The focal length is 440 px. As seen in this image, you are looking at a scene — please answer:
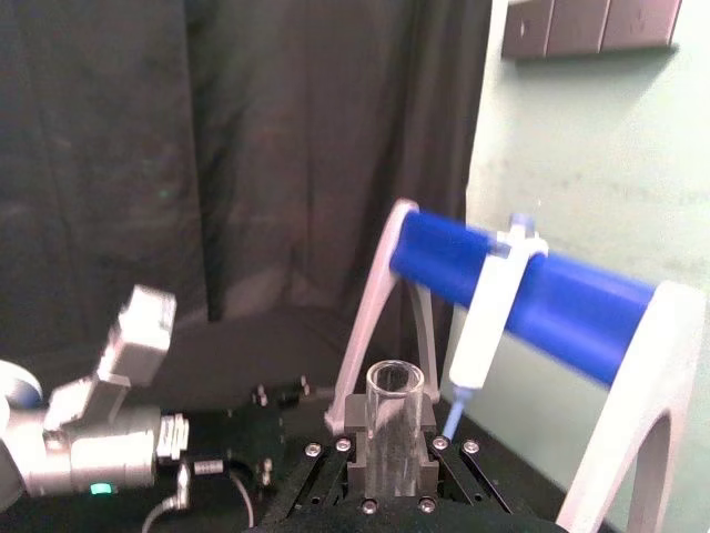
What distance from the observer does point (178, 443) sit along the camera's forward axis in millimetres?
331

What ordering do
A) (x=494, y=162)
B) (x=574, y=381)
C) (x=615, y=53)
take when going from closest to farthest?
(x=615, y=53) → (x=574, y=381) → (x=494, y=162)

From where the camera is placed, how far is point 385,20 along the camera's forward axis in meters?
0.715

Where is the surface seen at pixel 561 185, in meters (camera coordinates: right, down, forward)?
(0.345, -0.135, 0.722)

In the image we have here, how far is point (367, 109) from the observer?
0.753 metres

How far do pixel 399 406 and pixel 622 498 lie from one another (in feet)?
2.558

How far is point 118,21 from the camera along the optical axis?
1.821 ft

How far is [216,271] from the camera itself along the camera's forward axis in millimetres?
755

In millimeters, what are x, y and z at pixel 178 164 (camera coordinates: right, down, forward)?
(-264, -154, 652)

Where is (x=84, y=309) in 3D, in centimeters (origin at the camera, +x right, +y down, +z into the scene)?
(-41.4, 6.4, 66.6)

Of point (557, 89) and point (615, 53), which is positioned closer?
point (615, 53)

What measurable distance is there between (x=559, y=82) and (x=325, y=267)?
51.1 centimetres

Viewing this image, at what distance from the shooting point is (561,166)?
717 millimetres

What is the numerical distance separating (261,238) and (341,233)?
5.92 inches

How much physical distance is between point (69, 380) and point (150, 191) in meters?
0.291

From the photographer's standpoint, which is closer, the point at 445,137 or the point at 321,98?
the point at 321,98

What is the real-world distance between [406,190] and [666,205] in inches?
15.97

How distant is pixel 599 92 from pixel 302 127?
18.24 inches

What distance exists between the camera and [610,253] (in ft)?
2.211

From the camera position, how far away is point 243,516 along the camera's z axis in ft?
1.341

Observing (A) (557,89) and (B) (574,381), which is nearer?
(A) (557,89)

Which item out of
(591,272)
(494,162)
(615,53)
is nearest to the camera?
(591,272)

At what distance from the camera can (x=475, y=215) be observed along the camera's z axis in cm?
89.0
